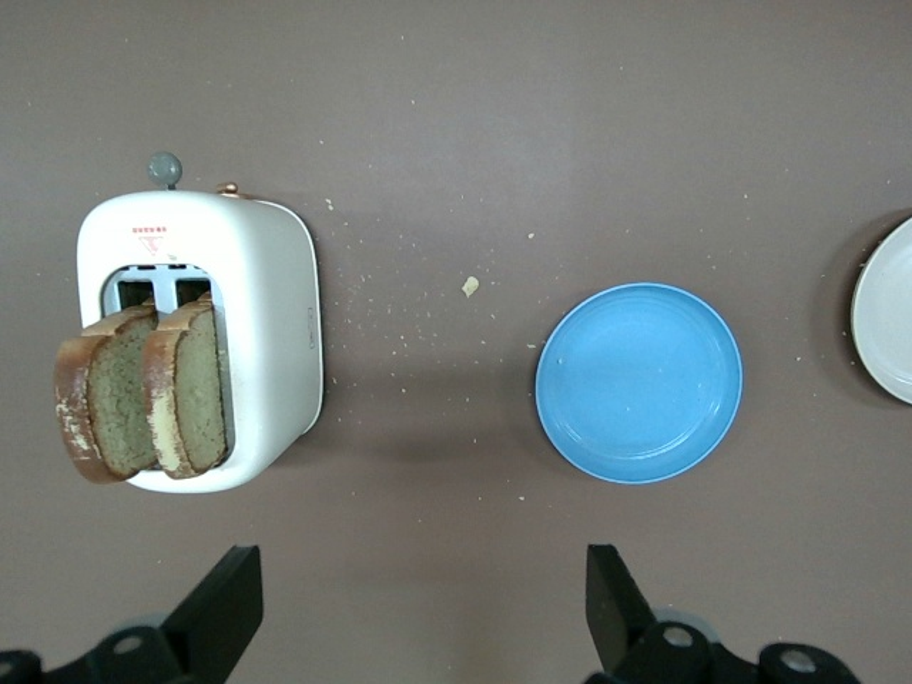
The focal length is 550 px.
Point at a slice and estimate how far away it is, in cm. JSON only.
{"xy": [100, 398], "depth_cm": 33.2}
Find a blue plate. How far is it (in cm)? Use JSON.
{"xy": [637, 381], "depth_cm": 54.5}
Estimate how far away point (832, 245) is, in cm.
52.3
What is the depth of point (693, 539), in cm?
57.9
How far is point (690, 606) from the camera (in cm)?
59.3
